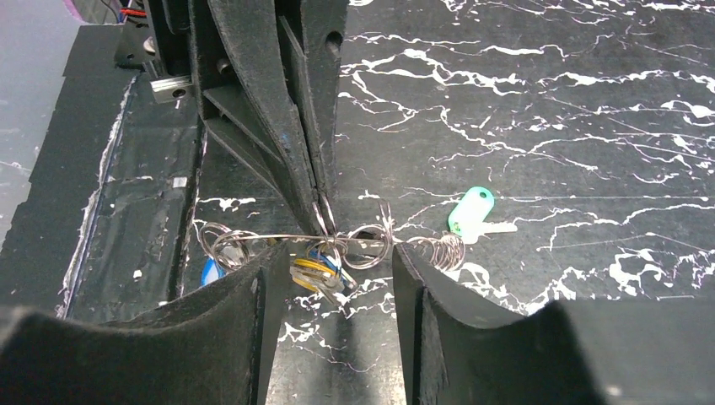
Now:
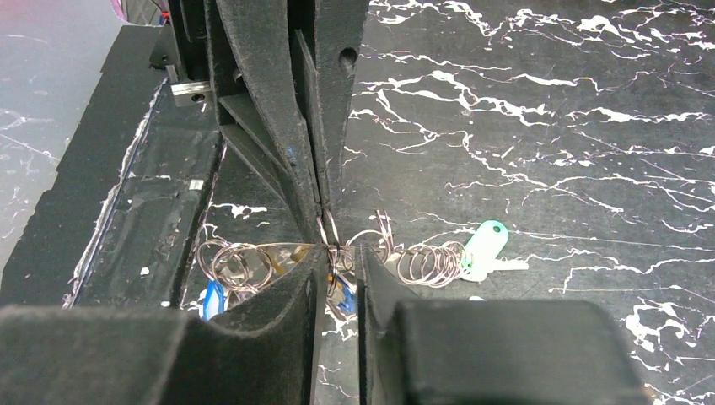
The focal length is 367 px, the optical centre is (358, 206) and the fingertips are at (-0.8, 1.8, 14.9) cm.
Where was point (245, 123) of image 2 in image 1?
[233, 114]
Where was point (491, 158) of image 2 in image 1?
[469, 129]
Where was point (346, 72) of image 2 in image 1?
[332, 56]
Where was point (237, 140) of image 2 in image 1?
[222, 133]
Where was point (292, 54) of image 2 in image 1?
[280, 40]
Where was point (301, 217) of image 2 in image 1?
[297, 203]
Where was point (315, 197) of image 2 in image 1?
[311, 182]
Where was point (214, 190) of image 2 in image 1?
[199, 186]
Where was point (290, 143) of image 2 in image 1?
[284, 129]
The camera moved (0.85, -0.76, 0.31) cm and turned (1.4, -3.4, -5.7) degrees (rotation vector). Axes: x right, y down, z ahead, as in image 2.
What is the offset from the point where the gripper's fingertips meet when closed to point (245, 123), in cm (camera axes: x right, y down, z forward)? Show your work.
Match in image 1: (233, 114)
Lens distortion: small
Without the rotation = (233, 114) rotated by (-1.4, 3.4, 5.7) degrees = (267, 114)
Parallax in x = 267 - 245 = 22 px
Pixels from centre = 267 - 358 = -91 px
Depth = (focal length * move right - pixels from centre * move ahead) / parallax = (367 * 0.85 - (-91) * 0.31) / 22 = (311.95 - (-28.21)) / 22 = 340.16 / 22 = 15.5 cm
Right of the camera = (x - centre x) * depth / focal length = (245 - 358) * 15.5 / 367 = -4.8 cm
Down from the camera = (y - centre y) * depth / focal length = (123 - 206) * 15.5 / 367 = -3.5 cm
From the fingertips = (right, down, depth) - fingertips = (-4.8, -3.5, 15.5) - (-0.8, 1.8, 14.9) = (-4.0, -5.3, 0.6) cm
Between the fingers? no
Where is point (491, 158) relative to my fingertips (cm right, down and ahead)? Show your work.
Match in image 1: (469, 129)
Lens distortion: small
Without the rotation = (469, 129) rotated by (-1.4, 3.4, 5.7) degrees = (499, 149)
Parallax in y = 149 - 158 = -9 px, too small to triangulate
Estimated depth: about 30.8 cm
Right of the camera = (x - centre x) * depth / focal length = (491 - 358) * 30.8 / 367 = 11.2 cm
Down from the camera = (y - centre y) * depth / focal length = (158 - 206) * 30.8 / 367 = -4.0 cm
From the fingertips = (right, down, depth) - fingertips = (11.2, -4.0, 30.8) - (-0.8, 1.8, 14.9) = (12.0, -5.8, 15.9) cm
Between the fingers? no
